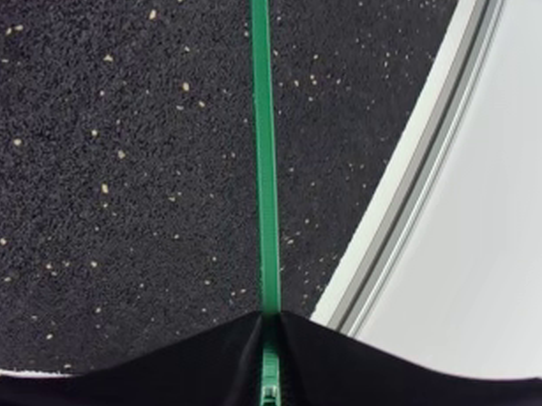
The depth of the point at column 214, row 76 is 29 centimeters.
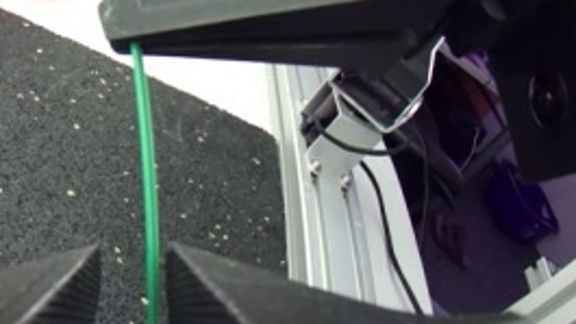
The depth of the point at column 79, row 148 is 35 centimeters.
